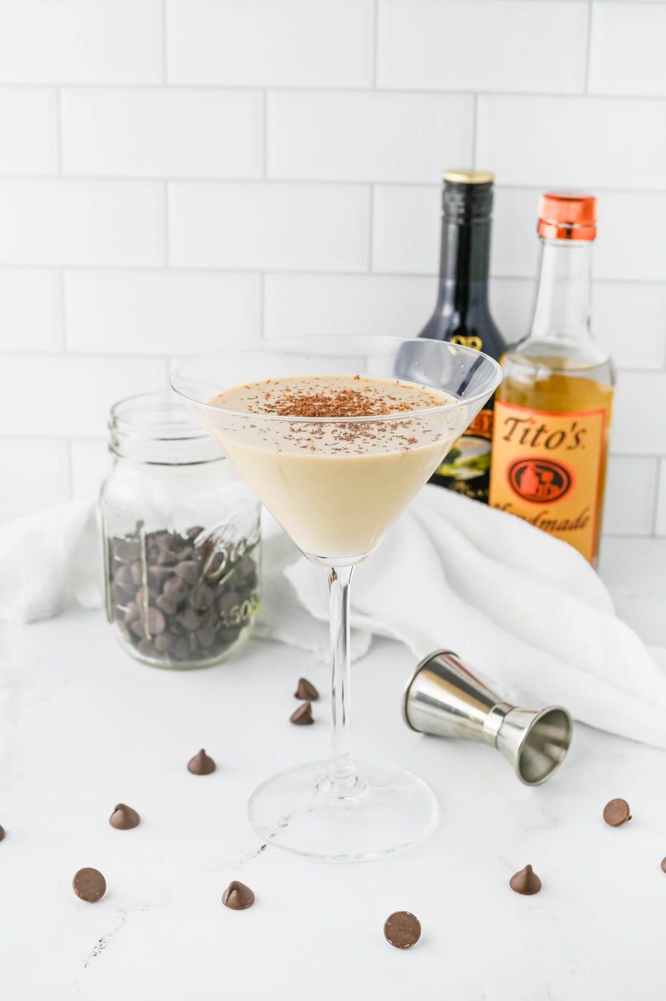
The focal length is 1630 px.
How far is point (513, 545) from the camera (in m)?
0.83
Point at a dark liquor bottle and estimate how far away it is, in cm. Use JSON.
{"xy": [467, 314], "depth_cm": 84.9}
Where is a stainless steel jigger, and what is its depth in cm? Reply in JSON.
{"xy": [485, 718], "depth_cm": 71.7}
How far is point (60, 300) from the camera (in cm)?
92.2
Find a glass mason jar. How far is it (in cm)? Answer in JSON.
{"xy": [176, 539], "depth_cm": 78.7}
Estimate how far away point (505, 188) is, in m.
0.88
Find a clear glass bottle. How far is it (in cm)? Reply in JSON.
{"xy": [556, 390], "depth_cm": 83.0}
